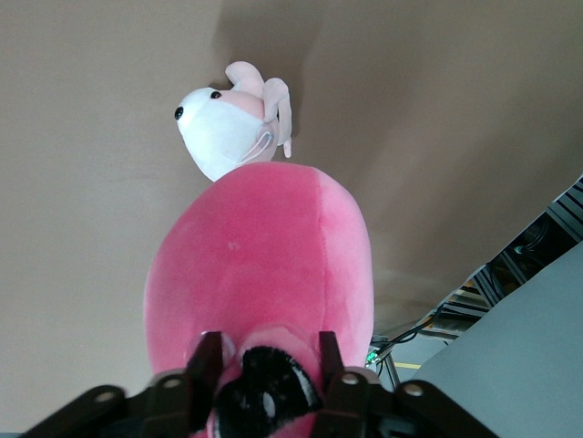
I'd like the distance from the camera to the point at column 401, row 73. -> ~49.4 centimetres.
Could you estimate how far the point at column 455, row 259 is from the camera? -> ~78.3 centimetres.
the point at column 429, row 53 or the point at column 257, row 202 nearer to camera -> The point at column 257, row 202.
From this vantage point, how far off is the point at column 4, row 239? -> ~60.7 centimetres.
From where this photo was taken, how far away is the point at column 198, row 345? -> ~14.7 centimetres.
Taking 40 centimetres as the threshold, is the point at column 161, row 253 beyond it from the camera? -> No.
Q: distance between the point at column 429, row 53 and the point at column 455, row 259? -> ~47.1 centimetres.
